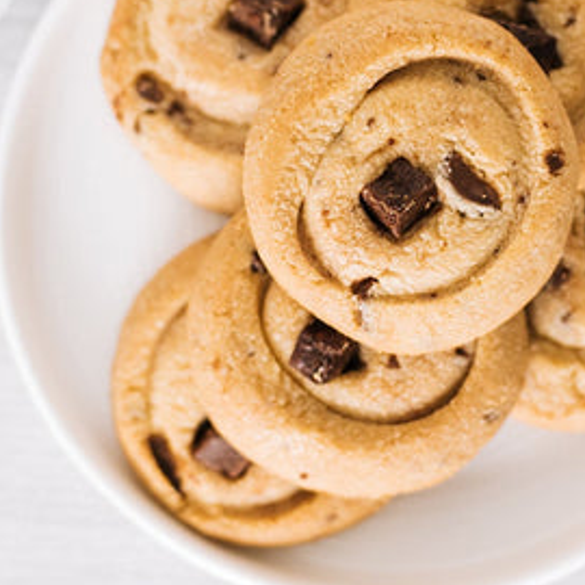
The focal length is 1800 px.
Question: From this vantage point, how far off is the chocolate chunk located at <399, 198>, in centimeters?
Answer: about 30.2 centimeters

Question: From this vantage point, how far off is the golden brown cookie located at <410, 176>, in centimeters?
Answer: about 30.4 centimeters

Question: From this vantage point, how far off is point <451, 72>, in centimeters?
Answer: about 31.0 centimeters

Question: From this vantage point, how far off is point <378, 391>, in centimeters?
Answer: about 33.8 centimeters

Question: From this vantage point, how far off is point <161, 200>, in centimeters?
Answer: about 38.0 centimeters

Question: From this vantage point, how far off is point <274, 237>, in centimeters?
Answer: about 31.1 centimeters

